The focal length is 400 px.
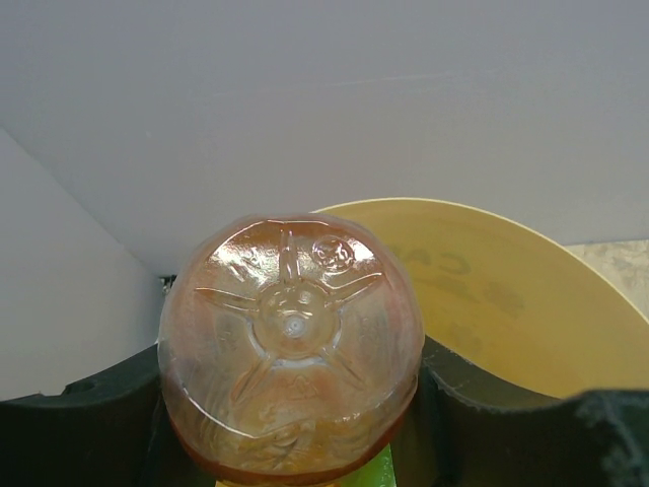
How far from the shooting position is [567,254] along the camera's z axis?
0.604 feet

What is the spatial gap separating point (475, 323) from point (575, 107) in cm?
18.1

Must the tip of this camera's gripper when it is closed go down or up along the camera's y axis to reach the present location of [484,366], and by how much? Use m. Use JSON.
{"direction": "down", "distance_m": 0.069}

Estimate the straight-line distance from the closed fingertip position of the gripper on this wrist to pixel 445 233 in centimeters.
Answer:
10.9

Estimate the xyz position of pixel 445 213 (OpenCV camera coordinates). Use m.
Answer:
(0.061, -0.018, 0.210)

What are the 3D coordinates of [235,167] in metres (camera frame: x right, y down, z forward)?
(-0.082, -0.068, 0.342)

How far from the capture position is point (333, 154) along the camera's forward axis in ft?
1.090

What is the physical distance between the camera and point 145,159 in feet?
1.078

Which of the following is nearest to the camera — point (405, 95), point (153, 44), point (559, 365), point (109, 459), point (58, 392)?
point (109, 459)

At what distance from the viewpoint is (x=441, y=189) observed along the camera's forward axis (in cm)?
37.1

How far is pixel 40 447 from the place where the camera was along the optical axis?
1.91 inches

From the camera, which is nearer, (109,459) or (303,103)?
(109,459)

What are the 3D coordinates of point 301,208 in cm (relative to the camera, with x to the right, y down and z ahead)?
(-2.9, -3.8, 39.1)

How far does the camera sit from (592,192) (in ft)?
1.245

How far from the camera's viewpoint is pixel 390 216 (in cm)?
21.8

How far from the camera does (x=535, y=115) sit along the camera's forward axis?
0.301m

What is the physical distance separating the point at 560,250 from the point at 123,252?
417mm

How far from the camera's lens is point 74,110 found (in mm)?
285

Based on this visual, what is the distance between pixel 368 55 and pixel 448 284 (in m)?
0.159

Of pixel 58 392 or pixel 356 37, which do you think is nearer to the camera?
pixel 356 37

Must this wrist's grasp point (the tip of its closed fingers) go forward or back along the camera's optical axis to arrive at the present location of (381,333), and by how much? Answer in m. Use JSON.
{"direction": "back", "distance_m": 0.056}

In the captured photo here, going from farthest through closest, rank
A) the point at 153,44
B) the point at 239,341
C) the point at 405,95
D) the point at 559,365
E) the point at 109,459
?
the point at 405,95
the point at 153,44
the point at 559,365
the point at 239,341
the point at 109,459

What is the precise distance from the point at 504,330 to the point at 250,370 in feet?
0.723

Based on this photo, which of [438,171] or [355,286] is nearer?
[355,286]

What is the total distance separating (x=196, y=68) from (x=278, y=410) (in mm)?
251

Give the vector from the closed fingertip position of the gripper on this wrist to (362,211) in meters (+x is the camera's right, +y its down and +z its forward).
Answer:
(0.025, -0.043, 0.066)
